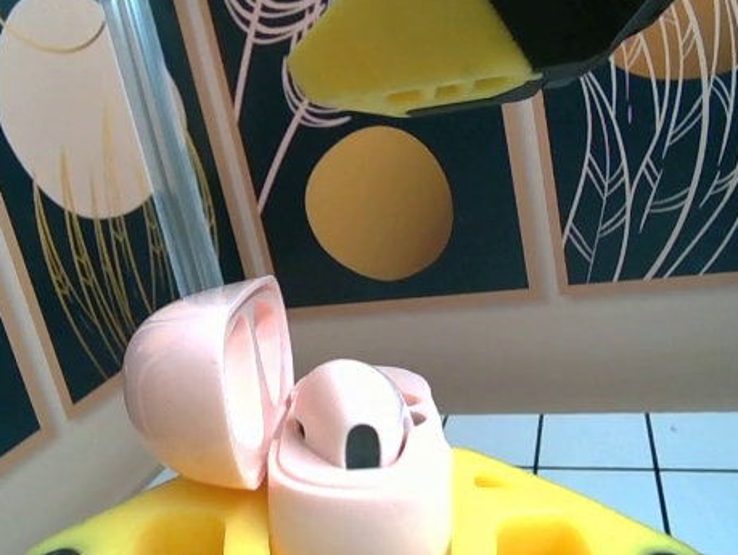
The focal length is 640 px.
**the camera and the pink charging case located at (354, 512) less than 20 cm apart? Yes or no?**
yes

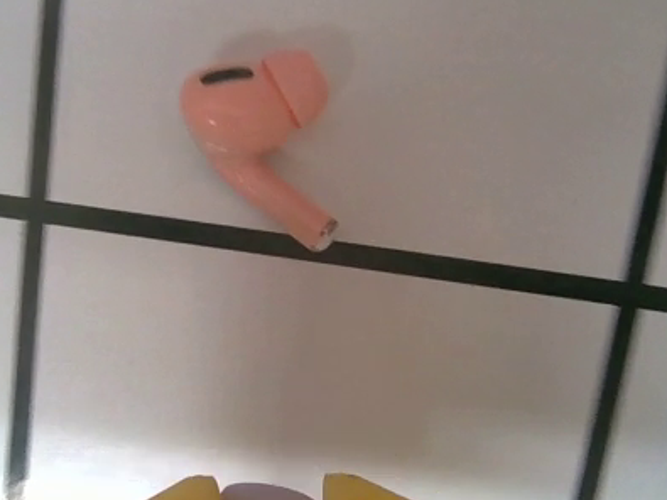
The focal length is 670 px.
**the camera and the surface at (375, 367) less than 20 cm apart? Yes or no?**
yes

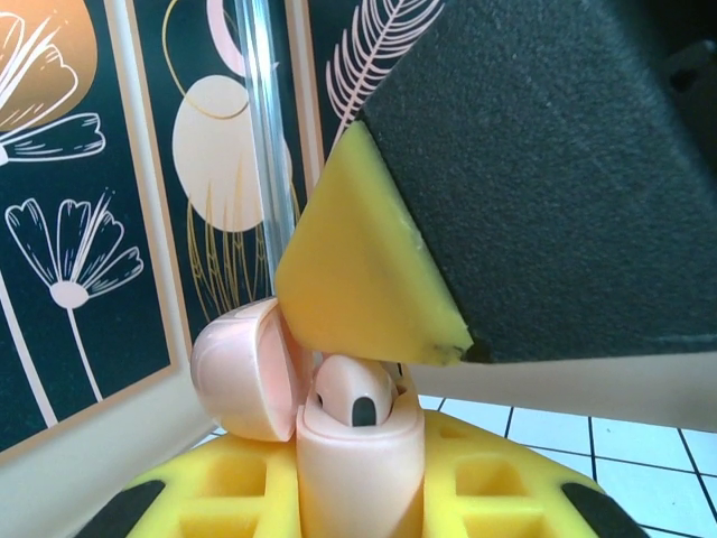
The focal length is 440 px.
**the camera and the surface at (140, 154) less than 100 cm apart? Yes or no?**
yes

